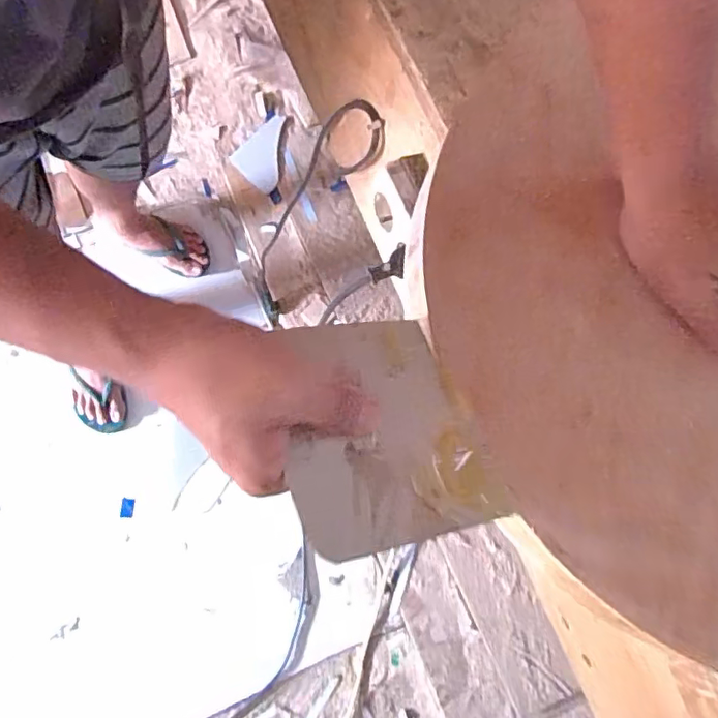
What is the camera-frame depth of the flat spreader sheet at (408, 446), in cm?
31.8
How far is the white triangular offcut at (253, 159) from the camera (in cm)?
131.3
